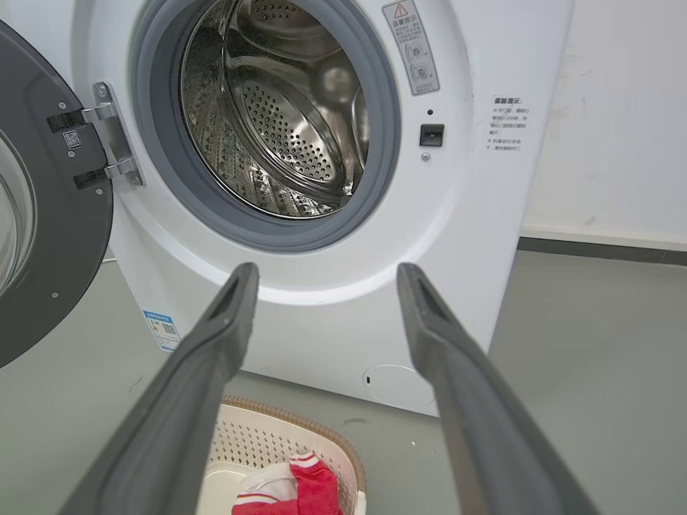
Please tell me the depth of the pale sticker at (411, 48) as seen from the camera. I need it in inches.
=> 12.7in
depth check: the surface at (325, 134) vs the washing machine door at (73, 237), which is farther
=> the surface at (325, 134)
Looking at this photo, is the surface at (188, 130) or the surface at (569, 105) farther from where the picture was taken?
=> the surface at (569, 105)
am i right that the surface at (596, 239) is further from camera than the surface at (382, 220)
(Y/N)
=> Y
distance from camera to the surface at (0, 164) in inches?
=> 14.1in
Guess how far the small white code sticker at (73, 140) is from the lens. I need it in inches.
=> 16.1in
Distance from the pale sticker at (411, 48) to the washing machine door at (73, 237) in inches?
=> 18.3in
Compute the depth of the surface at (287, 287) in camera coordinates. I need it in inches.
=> 21.0in
